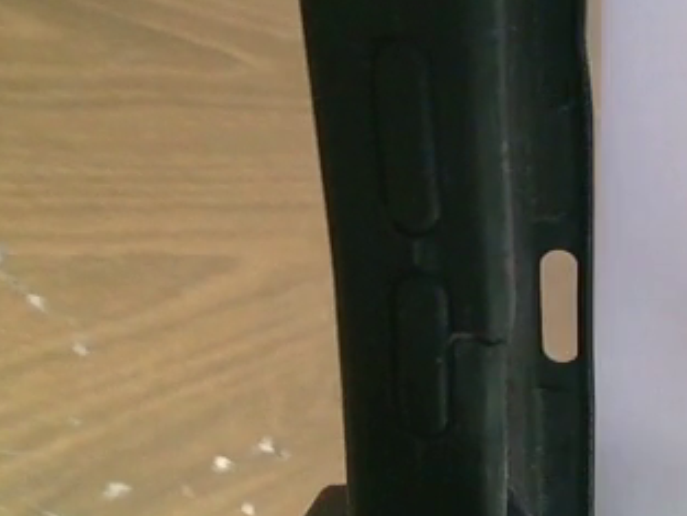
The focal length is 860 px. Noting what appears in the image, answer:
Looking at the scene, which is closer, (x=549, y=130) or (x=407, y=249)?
(x=407, y=249)

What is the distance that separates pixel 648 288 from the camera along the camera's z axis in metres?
0.71

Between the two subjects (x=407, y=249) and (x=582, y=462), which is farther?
(x=582, y=462)

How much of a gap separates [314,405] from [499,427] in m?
0.31

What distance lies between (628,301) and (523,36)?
648mm

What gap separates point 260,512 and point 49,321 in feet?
0.42

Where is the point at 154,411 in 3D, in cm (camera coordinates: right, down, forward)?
(-6.1, 5.0, 28.6)

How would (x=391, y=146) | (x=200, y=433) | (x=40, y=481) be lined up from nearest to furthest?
(x=391, y=146)
(x=40, y=481)
(x=200, y=433)

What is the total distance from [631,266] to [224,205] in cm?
49.4

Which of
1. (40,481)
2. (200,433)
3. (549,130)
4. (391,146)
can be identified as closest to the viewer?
(391,146)

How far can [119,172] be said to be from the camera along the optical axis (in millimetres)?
267

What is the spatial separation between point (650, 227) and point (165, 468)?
522 mm

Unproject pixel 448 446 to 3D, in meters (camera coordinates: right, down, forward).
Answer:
(0.007, 0.013, 0.060)

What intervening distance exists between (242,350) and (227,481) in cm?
4.8

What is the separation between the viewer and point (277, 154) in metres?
0.33

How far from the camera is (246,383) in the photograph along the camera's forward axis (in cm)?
32.4

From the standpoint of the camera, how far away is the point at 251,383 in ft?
1.07

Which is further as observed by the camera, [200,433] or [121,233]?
[200,433]

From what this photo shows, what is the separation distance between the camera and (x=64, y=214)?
0.824 feet

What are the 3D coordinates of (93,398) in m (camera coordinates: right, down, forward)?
(-0.074, 0.042, 0.264)

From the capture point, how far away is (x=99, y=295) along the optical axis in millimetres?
264

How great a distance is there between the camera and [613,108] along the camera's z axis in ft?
2.30

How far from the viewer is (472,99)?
52 mm
